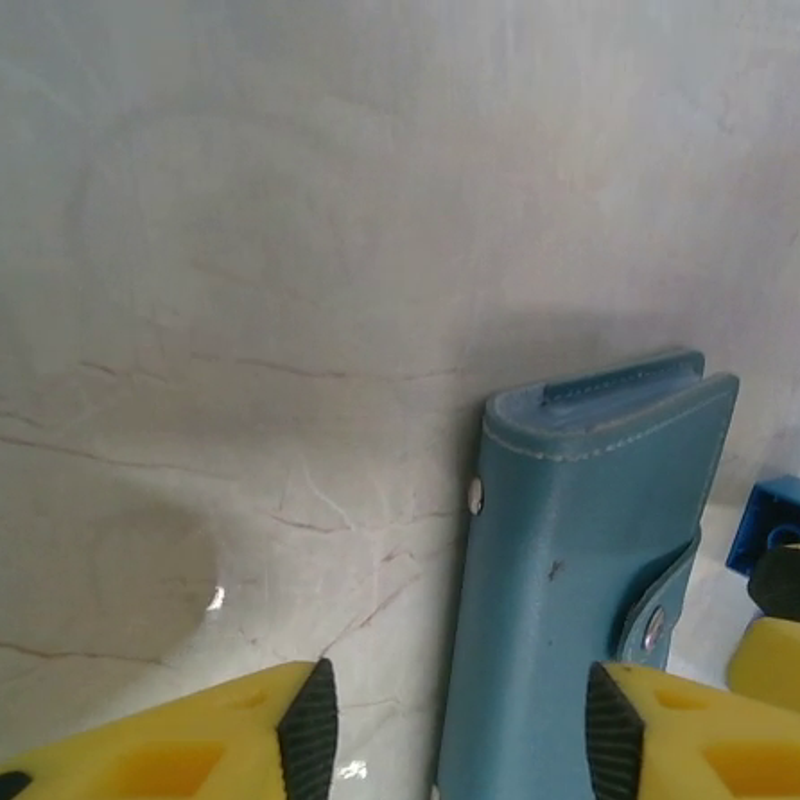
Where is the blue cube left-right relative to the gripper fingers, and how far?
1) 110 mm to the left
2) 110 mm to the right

2

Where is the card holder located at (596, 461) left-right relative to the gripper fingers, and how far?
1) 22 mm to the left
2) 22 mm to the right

2

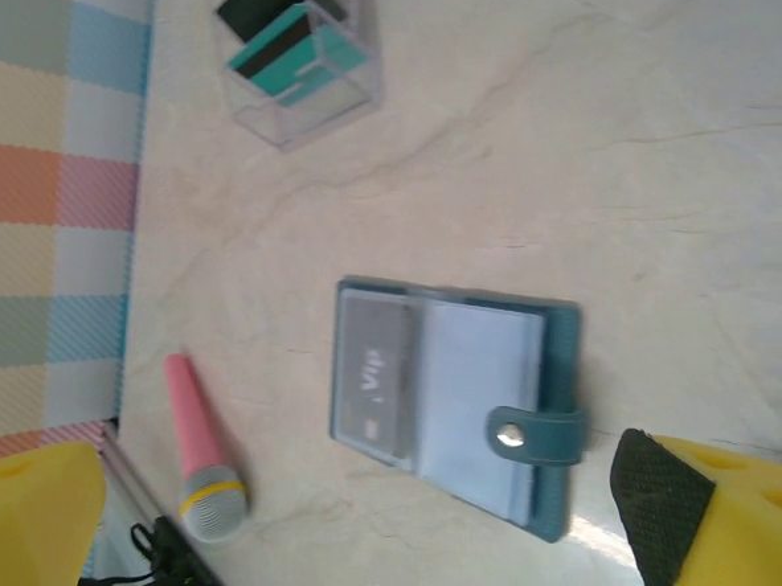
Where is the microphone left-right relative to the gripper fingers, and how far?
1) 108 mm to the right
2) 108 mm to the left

2

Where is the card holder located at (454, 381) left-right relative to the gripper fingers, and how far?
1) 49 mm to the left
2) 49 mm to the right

2

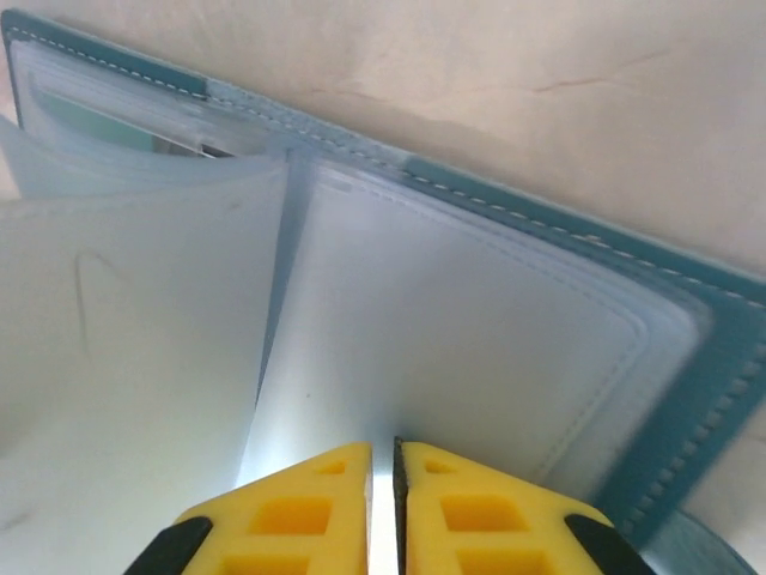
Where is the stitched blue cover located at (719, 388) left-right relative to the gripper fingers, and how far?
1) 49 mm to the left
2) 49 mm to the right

2

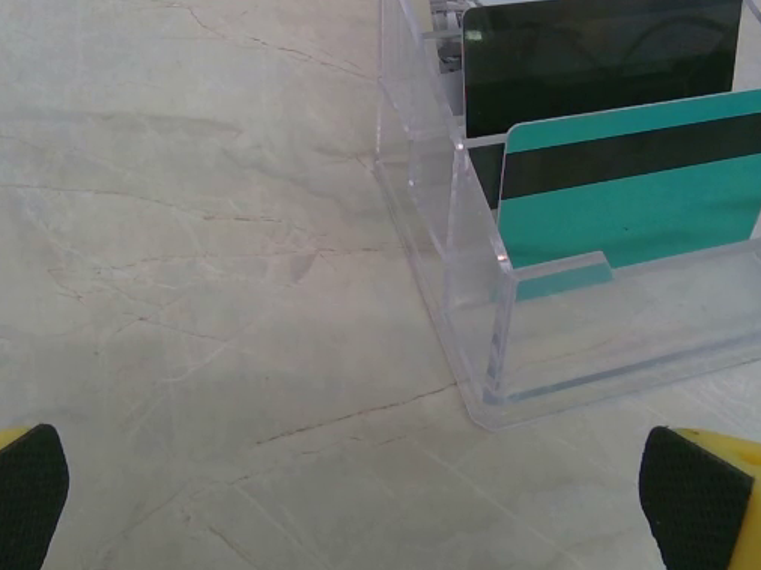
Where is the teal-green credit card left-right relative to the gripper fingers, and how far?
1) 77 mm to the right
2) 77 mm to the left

1

